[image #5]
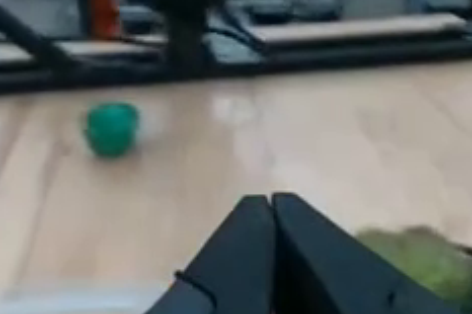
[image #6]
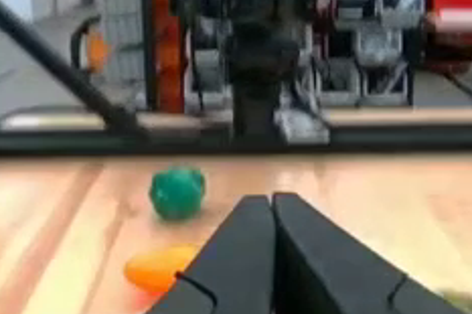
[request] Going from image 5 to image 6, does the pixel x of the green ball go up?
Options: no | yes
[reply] yes
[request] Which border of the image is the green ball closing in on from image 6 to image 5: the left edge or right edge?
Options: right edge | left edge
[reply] left edge
